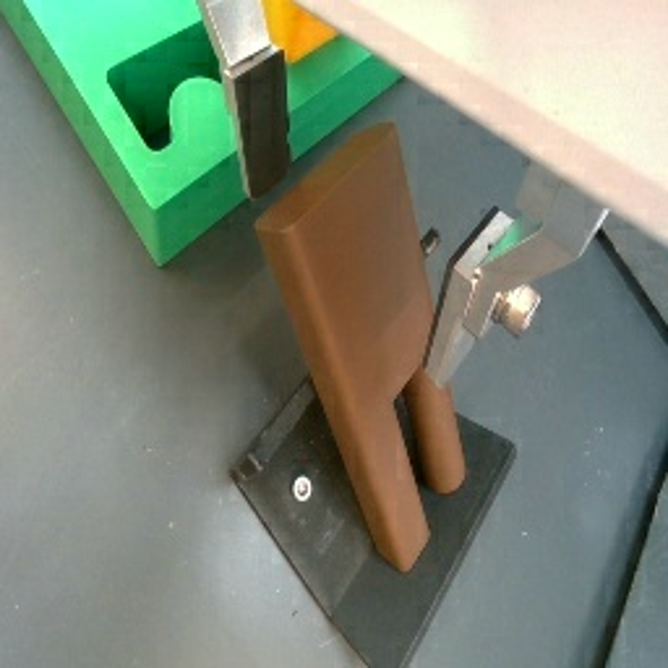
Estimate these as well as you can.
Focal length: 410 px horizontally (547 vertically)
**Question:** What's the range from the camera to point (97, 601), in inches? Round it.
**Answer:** About 7 in.

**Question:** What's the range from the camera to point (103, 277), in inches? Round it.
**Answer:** About 8 in.

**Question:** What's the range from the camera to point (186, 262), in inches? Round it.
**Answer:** About 9 in.

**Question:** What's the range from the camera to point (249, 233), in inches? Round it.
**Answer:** About 10 in.

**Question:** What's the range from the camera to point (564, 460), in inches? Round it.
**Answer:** About 11 in.

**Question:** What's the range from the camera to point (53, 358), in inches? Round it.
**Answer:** About 8 in.

